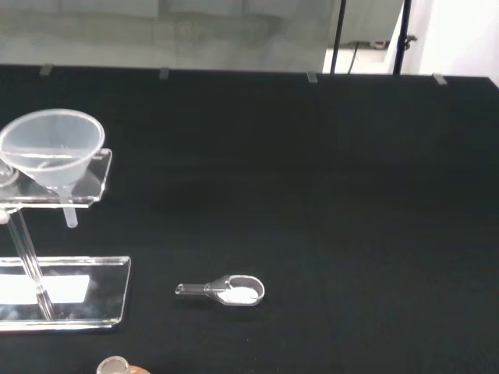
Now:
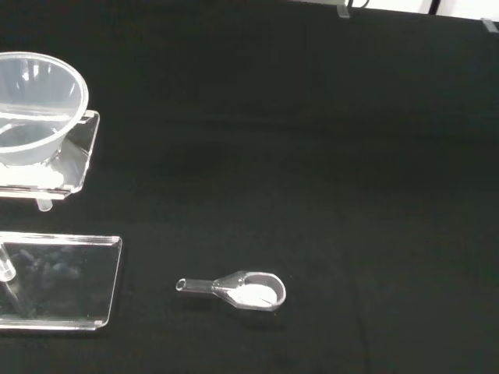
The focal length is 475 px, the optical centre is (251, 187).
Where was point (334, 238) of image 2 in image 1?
[305, 250]
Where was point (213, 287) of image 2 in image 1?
[204, 289]
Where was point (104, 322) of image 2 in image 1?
[118, 319]
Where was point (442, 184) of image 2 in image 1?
[396, 204]
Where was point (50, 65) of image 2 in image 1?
[77, 118]
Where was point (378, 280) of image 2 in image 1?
[342, 280]
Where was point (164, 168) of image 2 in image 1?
[164, 204]
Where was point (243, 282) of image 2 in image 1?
[230, 284]
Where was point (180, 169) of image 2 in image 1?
[177, 204]
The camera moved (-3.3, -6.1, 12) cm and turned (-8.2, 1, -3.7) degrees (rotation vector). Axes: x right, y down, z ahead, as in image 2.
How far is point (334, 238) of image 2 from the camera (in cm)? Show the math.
Match in image 1: (305, 250)
Lens distortion: small
Without the rotation = (305, 250) rotated by (8.2, -1, 3.7) degrees = (294, 185)
Shift in y = 185 − 238 = -53 px
Pixels from centre = 185 − 187 = -2 px
Depth = (focal length × move down − pixels from centre × move ahead) / shift = (475 × (-6.1) − (-2) × 12) / (-53) = (-2897.5 − (-24)) / (-53) = -2873.5 / (-53) = 54.2 cm
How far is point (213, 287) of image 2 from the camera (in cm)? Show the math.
Match in image 1: (204, 289)
Lens distortion: small
Without the rotation = (204, 289) rotated by (8.2, -1, 3.7) degrees = (192, 216)
Shift in y = 216 − 287 = -71 px
Pixels from centre = 216 − 187 = 29 px
Depth = (focal length × move down − pixels from centre × move ahead) / shift = (475 × (-6.1) − 29 × 12) / (-71) = (-2897.5 − 348) / (-71) = -3245.5 / (-71) = 45.7 cm
